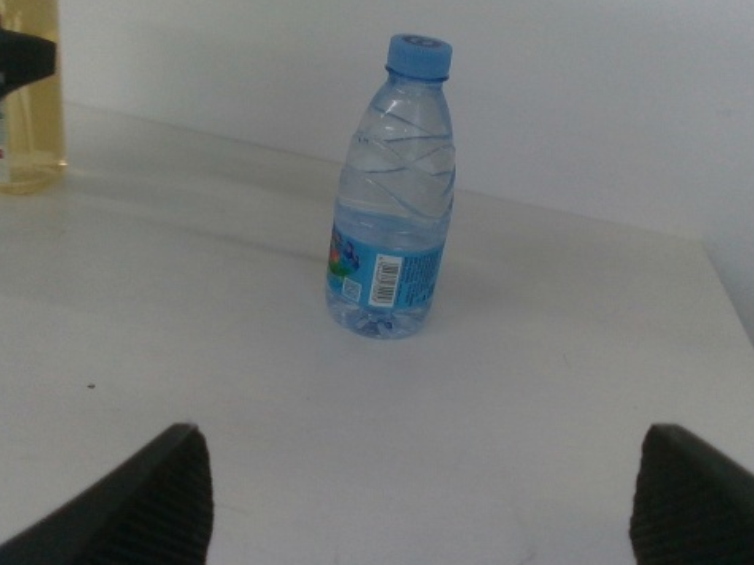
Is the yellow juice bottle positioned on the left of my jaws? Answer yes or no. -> Yes
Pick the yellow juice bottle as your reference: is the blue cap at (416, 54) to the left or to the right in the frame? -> Right
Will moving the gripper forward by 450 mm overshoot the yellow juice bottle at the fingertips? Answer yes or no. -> Yes
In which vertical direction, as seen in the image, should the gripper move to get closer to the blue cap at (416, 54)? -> Up
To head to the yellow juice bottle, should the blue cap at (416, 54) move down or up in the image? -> Down
